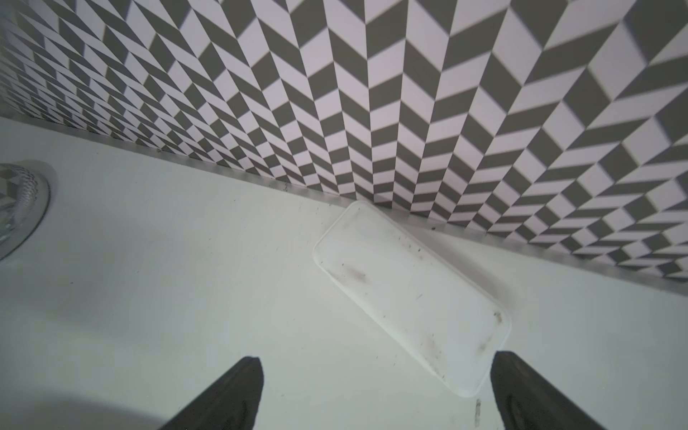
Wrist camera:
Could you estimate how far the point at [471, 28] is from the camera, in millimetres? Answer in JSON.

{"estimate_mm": 137}

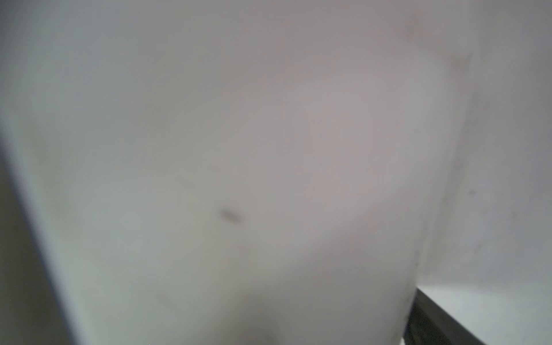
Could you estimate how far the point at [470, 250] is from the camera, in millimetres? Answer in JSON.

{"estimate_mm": 97}

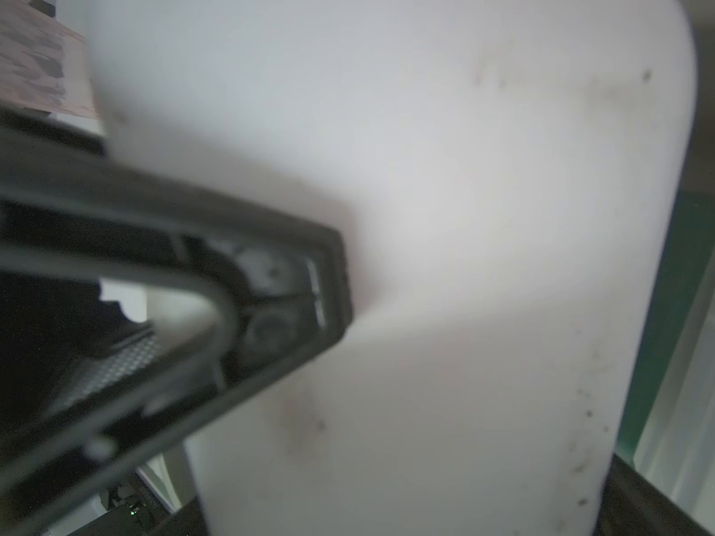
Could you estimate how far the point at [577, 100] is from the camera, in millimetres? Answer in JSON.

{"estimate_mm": 46}

